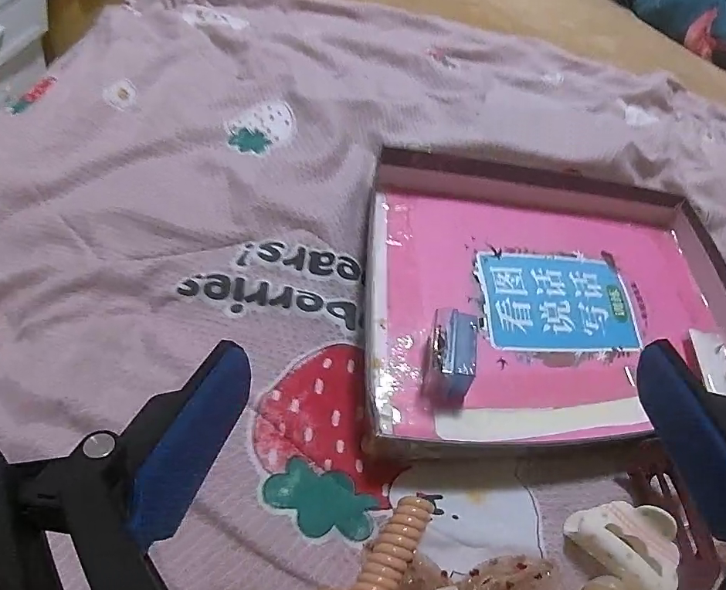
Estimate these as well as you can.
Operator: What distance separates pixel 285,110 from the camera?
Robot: 40.0 cm
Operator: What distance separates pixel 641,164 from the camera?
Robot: 42.3 cm
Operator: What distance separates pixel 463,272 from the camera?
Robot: 33.1 cm
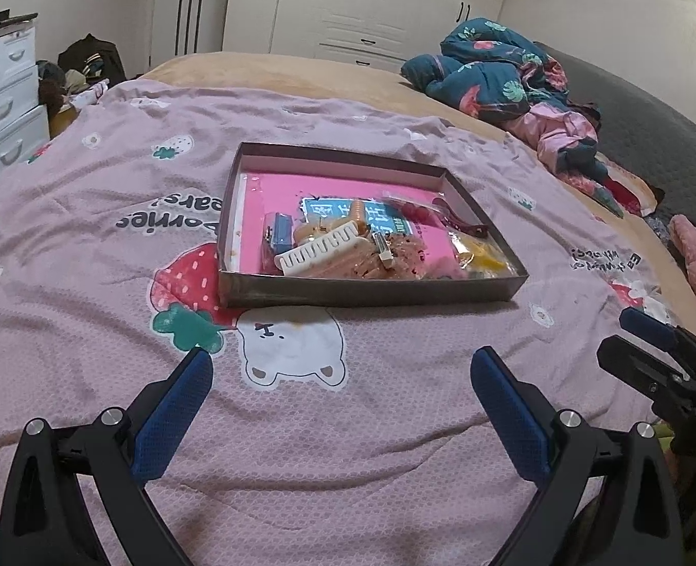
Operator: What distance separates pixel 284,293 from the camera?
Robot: 23.3 cm
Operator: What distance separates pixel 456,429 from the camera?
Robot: 19.8 cm
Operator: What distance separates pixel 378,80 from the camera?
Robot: 120.8 cm
